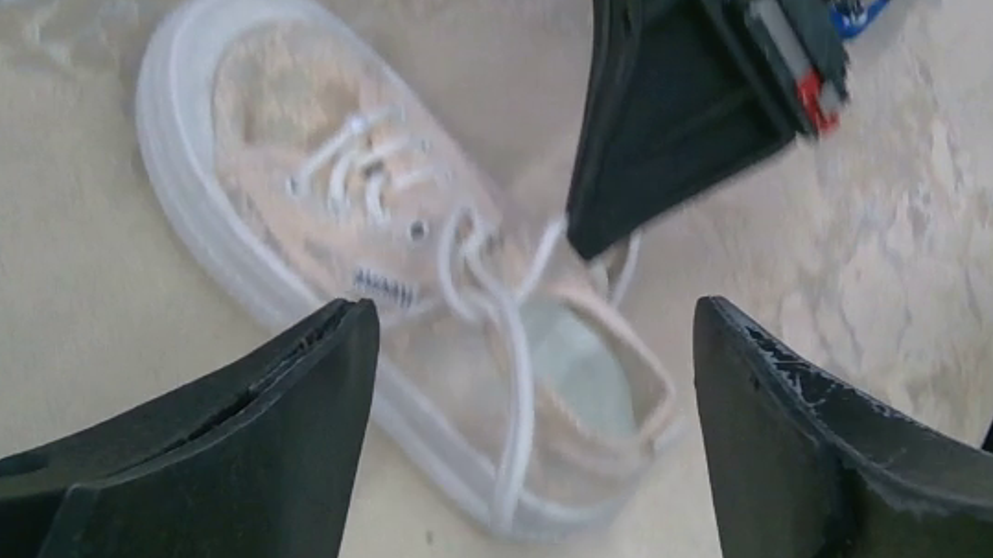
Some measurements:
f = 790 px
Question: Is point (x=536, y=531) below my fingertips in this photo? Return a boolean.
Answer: True.

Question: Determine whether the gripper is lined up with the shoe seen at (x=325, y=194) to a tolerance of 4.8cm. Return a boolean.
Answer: False

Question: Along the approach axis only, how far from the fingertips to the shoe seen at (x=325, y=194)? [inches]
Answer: 4.0in forward.

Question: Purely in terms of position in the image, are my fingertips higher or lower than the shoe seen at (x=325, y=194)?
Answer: Lower.

